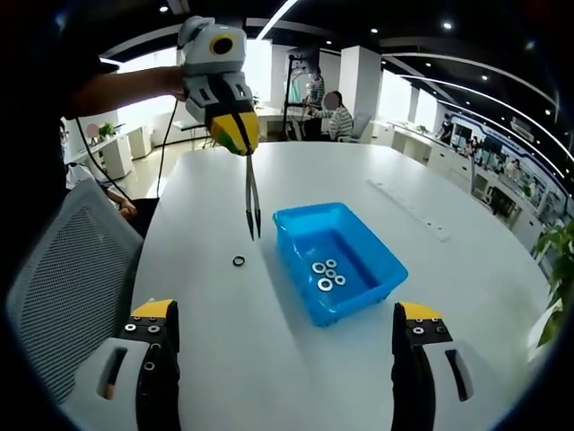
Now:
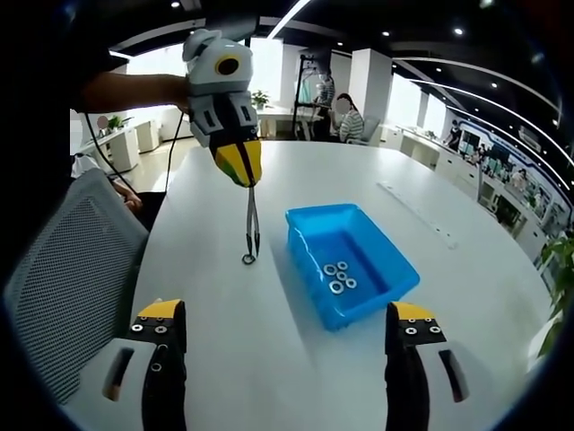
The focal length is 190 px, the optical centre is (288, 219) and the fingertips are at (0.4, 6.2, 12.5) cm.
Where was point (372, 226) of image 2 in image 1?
[360, 224]
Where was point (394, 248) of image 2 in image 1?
[381, 244]
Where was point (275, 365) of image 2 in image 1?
[267, 363]
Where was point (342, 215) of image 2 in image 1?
[329, 214]
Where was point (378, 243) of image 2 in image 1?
[366, 240]
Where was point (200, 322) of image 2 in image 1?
[195, 325]
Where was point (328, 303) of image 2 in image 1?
[317, 301]
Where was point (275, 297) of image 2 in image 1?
[266, 297]
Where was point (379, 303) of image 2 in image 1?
[369, 298]
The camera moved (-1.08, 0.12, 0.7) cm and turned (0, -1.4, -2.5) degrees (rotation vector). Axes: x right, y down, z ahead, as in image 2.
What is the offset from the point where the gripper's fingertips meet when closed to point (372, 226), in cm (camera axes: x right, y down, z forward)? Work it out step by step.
Same point in image 1: (360, 224)
Lens distortion: small
With the camera's turn undone = (360, 224) rotated by (0, 1.4, 2.5) degrees = (365, 227)
Parallax in x = 365 - 372 = -7 px, too small to triangulate
Estimated depth ≈ 25.7 cm
Right of the camera ≈ 12.3 cm
Down from the camera ≈ 1.0 cm
From the fingertips = (right, down, depth) - fingertips = (12.3, 1.0, 25.7) - (0.4, 6.2, 12.5) = (11.9, -5.2, 13.2) cm
Between the fingers? no
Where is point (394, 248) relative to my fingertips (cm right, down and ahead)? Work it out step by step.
Same point in image 1: (381, 244)
Lens distortion: too large to triangulate
Estimated depth ≈ 21.8 cm
Right of the camera ≈ 13.8 cm
Down from the camera ≈ 3.7 cm
From the fingertips = (right, down, depth) - fingertips = (13.8, 3.7, 21.8) - (0.4, 6.2, 12.5) = (13.4, -2.5, 9.3) cm
Between the fingers? no
